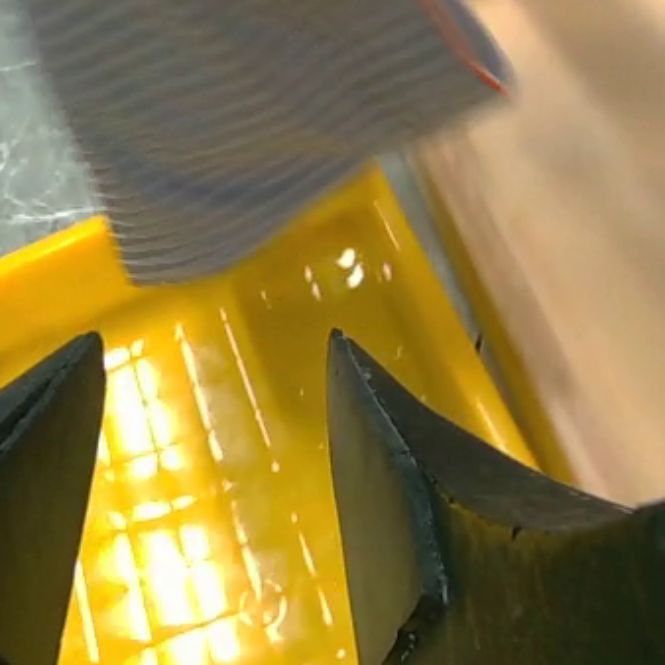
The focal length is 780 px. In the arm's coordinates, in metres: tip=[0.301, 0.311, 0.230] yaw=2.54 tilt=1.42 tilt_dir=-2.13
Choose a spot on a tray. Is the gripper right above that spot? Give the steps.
Tray: pixel (209, 624)
Spot straight below the gripper: (381, 552)
Gap right in the image ≈ -0.076 m
Gap up in the image ≈ -0.025 m
Image right, in the arm's axes = (cos(yaw), sin(yaw)) = (cos(2.54), sin(2.54)) = (-0.824, 0.566)
Image up, in the arm's axes = (-sin(yaw), cos(yaw)) = (-0.566, -0.824)
Move = gap right × image right + gap up × image up = -0.076 × (-0.824, 0.566) + (-0.025) × (-0.566, -0.824) = (0.077, -0.022) m
New position = tip + move = (0.301, 0.311) + (0.077, -0.022) = (0.378, 0.289) m
Distance to move = √(0.077² + (-0.022)²) = 0.080 m
Lined up (within 0.02 m)? 0.080 ≥ 0.02, so no
